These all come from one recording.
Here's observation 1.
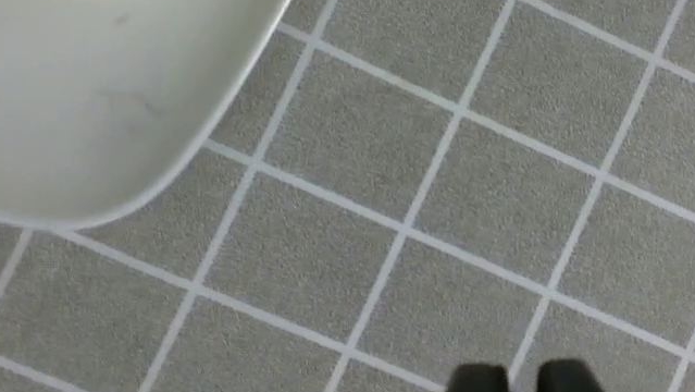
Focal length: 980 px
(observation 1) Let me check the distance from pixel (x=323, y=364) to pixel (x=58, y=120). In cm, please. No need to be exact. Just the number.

10

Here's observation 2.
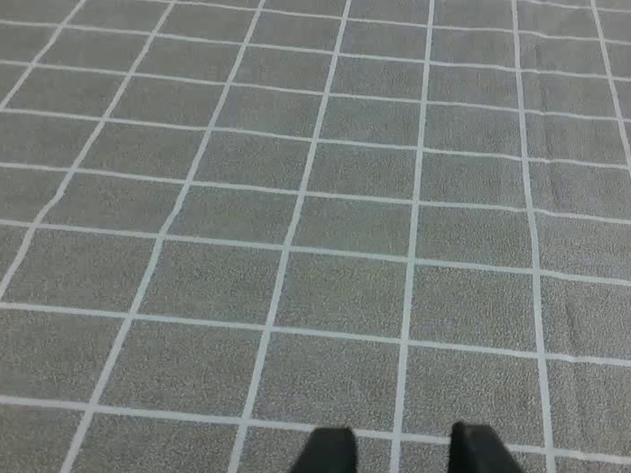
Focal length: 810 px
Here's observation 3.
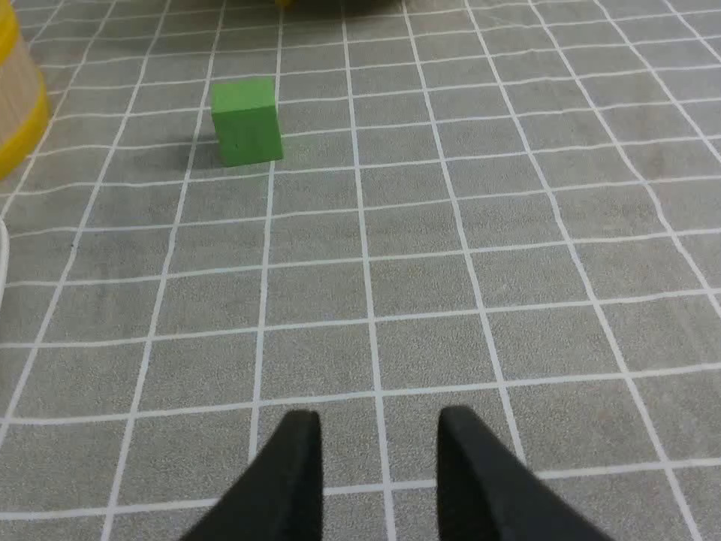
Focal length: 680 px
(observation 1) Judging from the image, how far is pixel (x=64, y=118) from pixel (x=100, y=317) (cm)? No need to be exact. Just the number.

6

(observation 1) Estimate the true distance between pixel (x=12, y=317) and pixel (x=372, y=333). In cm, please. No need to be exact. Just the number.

10

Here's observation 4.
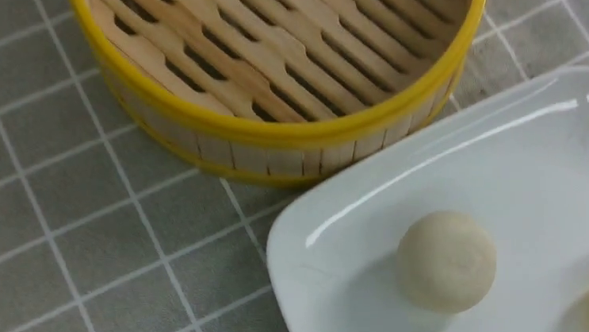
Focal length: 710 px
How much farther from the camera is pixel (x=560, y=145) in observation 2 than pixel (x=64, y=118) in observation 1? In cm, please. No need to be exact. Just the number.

11

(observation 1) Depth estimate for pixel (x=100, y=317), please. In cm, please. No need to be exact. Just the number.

30

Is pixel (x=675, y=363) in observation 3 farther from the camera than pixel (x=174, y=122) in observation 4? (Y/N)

N.

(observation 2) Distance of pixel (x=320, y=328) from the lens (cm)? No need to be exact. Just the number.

30

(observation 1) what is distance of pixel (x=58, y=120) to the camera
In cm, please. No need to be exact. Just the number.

29

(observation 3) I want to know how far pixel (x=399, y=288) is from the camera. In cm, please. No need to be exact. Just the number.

31

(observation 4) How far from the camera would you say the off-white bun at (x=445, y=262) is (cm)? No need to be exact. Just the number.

35

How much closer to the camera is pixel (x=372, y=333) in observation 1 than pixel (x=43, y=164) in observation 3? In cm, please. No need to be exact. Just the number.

11

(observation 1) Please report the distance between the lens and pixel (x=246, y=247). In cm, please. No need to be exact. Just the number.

30

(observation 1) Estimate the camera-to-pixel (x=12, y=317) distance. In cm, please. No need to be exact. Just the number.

30

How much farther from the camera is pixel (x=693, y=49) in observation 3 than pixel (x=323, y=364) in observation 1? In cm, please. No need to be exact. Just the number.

17

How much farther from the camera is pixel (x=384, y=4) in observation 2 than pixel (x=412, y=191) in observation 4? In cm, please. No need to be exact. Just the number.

10

